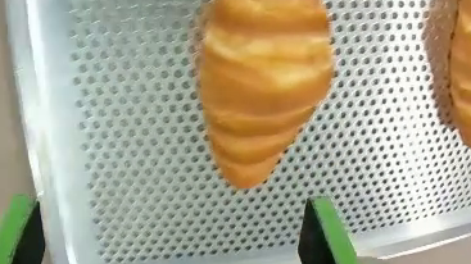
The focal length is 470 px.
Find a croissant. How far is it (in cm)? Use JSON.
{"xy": [267, 66], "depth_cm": 21.0}
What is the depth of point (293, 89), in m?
0.213
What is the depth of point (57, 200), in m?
0.280
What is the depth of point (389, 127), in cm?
28.3
